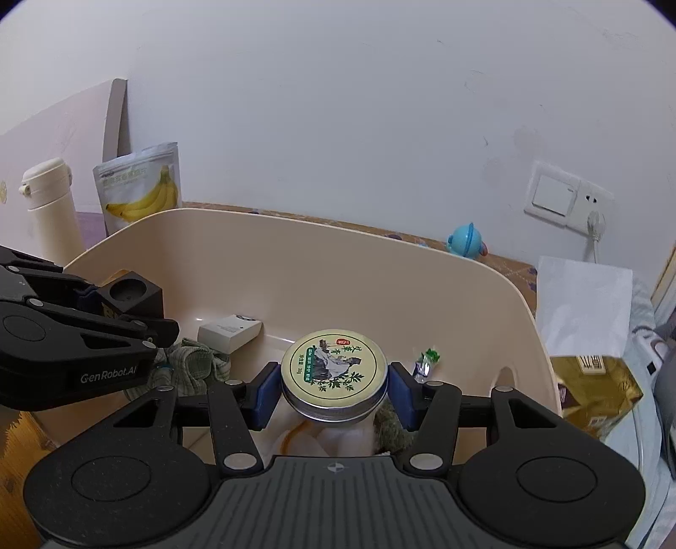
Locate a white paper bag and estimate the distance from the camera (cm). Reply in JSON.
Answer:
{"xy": [584, 304], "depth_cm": 20.6}

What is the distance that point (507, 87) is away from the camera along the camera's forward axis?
33.2cm

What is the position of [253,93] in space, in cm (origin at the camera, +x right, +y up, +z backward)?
(-13.3, 33.2, -42.7)

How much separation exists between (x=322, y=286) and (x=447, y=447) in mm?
193

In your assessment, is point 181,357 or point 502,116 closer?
point 181,357

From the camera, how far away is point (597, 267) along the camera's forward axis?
0.663 ft

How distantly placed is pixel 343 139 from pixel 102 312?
41.6 cm

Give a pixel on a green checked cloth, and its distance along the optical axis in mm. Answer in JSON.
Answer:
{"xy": [194, 365], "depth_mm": 199}

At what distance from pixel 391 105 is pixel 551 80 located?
0.26 meters

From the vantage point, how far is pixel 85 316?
4.02 inches

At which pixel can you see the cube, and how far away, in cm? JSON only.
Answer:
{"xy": [130, 297], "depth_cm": 15.8}

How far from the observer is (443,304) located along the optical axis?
223mm

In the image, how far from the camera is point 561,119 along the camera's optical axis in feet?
1.08

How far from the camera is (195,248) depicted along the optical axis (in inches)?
10.18

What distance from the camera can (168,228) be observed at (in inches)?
9.54

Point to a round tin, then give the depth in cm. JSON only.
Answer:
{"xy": [333, 373], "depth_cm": 13.0}

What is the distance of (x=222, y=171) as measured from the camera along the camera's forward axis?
522mm

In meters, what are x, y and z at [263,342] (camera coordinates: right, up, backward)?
(-0.065, -0.042, -0.281)

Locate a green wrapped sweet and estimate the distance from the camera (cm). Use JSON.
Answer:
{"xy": [427, 359], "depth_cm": 22.5}

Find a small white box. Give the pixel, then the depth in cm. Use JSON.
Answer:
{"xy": [230, 332], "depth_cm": 23.9}

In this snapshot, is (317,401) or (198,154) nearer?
(317,401)

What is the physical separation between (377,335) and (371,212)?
0.991 feet

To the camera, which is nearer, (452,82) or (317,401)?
(317,401)
